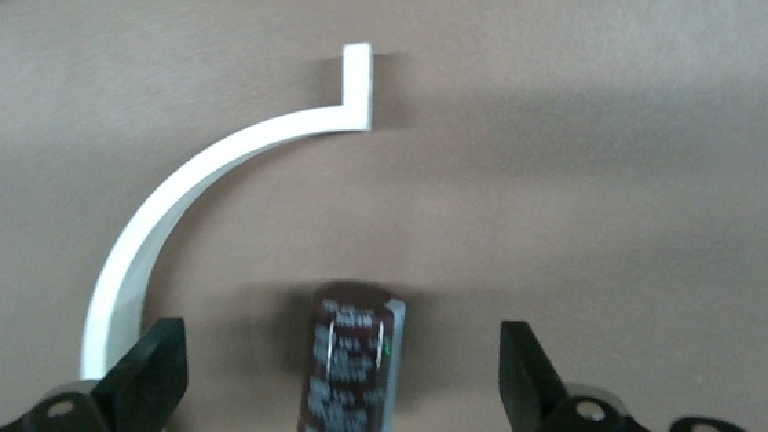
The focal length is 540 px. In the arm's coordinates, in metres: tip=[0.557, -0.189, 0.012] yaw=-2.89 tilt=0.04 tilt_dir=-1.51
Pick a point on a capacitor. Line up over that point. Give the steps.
Capacitor: pixel (351, 372)
Where the gripper would land: (342, 349)
Offset right in the image ≈ 0.003 m
Offset up in the image ≈ -0.003 m
Image right, in the arm's axes = (cos(yaw), sin(yaw)) = (cos(-2.89), sin(-2.89)) = (-0.969, -0.249)
Image up, in the arm's axes = (-sin(yaw), cos(yaw)) = (0.249, -0.969)
Move = offset right * image right + offset up * image up = 0.003 * (-0.969, -0.249) + (-0.003) * (0.249, -0.969) = (-0.004, 0.002) m
New position = tip + move = (0.557, -0.189) + (-0.004, 0.002) = (0.553, -0.187) m
Length of the move = sqrt((-0.004)^2 + 0.002^2) = 0.004 m
Lined up to begin with (within 0.02 m)? 0.004 < 0.02, so yes
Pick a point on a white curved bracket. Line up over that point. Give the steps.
White curved bracket: pixel (207, 185)
Where the gripper would land: (342, 349)
Offset right in the image ≈ -0.044 m
Offset up in the image ≈ 0.050 m
Image right, in the arm's axes = (cos(yaw), sin(yaw)) = (cos(-2.89), sin(-2.89)) = (-0.969, -0.249)
Image up, in the arm's axes = (-sin(yaw), cos(yaw)) = (0.249, -0.969)
Move = offset right * image right + offset up * image up = -0.044 * (-0.969, -0.249) + 0.050 * (0.249, -0.969) = (0.055, -0.037) m
New position = tip + move = (0.557, -0.189) + (0.055, -0.037) = (0.612, -0.226) m
Length of the move = sqrt(0.055^2 + (-0.037)^2) = 0.066 m
Lined up to begin with (within 0.02 m)? 0.066 >= 0.02, so no
